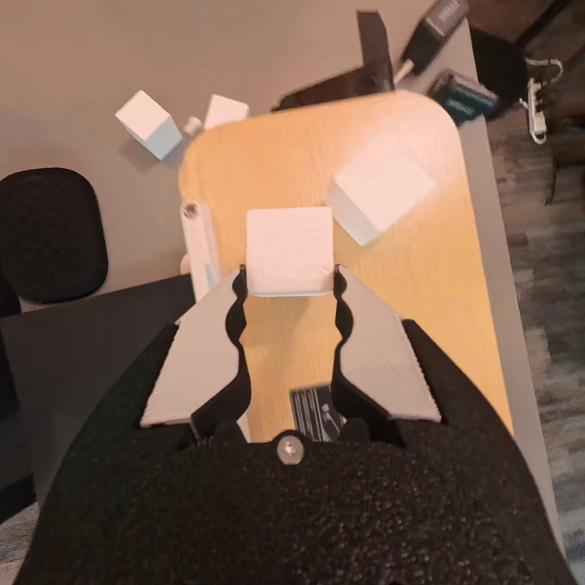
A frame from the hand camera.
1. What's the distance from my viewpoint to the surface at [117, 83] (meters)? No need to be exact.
0.37 m
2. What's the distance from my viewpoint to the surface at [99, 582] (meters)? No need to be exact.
0.04 m
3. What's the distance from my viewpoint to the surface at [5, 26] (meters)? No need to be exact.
0.36 m
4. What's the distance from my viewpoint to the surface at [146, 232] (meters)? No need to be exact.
0.37 m
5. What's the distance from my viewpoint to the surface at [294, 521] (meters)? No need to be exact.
0.04 m
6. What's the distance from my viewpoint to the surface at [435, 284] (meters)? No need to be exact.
0.20 m
